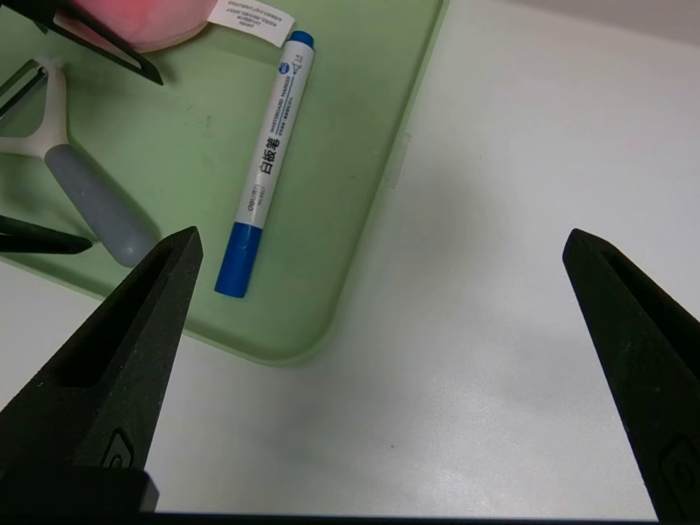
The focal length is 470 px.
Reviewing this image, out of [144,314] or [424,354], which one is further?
[424,354]

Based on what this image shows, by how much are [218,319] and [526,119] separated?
197 mm

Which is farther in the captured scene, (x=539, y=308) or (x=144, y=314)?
(x=539, y=308)

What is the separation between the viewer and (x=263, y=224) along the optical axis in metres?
0.250

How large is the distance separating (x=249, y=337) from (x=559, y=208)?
0.580ft

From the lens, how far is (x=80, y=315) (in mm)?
268

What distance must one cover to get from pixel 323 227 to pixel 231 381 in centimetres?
9.8

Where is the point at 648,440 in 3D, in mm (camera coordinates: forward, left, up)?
(81, -51, -31)

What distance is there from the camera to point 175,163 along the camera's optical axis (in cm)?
26.8

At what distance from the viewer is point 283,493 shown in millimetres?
247

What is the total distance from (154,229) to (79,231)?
4.6cm

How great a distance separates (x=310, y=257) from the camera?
255 millimetres

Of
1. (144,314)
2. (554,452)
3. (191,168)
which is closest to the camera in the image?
(144,314)

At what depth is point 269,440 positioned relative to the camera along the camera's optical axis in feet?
0.822

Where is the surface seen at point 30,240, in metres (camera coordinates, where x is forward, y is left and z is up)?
(0.233, 0.161, 0.011)

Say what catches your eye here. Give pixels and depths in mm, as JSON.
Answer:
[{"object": "marker", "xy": [270, 165], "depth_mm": 247}]

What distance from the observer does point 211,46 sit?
271 millimetres

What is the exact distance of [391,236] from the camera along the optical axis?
25.3 centimetres
